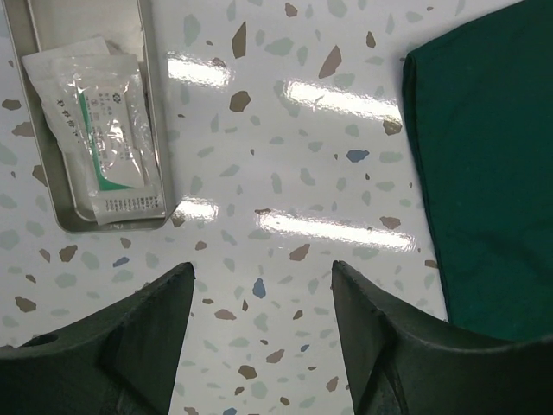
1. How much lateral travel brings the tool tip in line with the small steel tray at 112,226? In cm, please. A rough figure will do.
13 to the left
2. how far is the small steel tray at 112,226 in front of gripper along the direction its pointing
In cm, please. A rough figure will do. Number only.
10
